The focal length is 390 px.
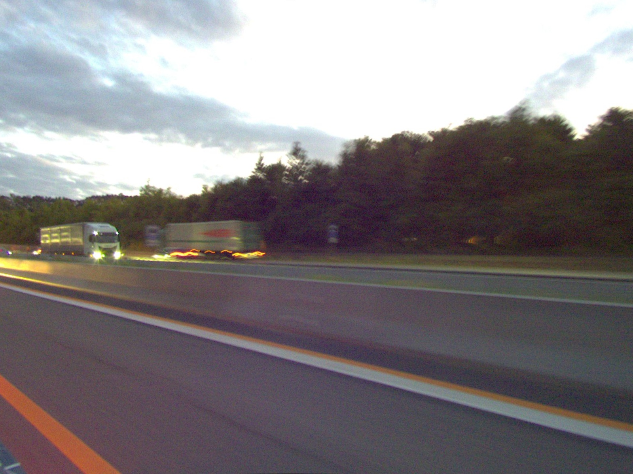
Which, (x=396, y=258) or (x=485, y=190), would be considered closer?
(x=396, y=258)

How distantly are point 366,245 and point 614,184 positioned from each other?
19.9m

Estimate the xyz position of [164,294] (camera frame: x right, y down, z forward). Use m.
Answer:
(-3.49, 1.27, 8.87)

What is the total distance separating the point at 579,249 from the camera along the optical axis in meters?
28.7

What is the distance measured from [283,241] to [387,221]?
15013 millimetres

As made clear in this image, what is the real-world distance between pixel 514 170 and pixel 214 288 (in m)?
34.5

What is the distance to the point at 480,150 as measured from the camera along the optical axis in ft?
120

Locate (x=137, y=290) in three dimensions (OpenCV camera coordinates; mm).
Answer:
(-4520, 1328, 9740)

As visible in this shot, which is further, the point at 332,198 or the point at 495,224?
the point at 332,198

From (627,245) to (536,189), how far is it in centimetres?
820

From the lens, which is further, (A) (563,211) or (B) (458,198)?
(B) (458,198)

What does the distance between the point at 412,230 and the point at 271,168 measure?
88.4 feet

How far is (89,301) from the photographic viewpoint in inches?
394

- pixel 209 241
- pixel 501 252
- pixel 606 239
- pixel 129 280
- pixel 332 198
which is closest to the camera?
pixel 129 280

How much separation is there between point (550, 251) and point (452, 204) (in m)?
8.45

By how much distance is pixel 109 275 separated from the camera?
10.9 meters

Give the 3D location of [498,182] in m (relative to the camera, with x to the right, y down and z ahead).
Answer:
(16.07, -4.68, 35.97)

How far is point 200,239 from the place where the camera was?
42.1 m

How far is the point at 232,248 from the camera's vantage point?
38.4 m

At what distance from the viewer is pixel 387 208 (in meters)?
42.0

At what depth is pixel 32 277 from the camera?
15.0 metres

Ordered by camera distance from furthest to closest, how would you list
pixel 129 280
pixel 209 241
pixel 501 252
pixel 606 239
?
pixel 209 241
pixel 501 252
pixel 606 239
pixel 129 280

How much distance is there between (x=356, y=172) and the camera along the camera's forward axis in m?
41.5
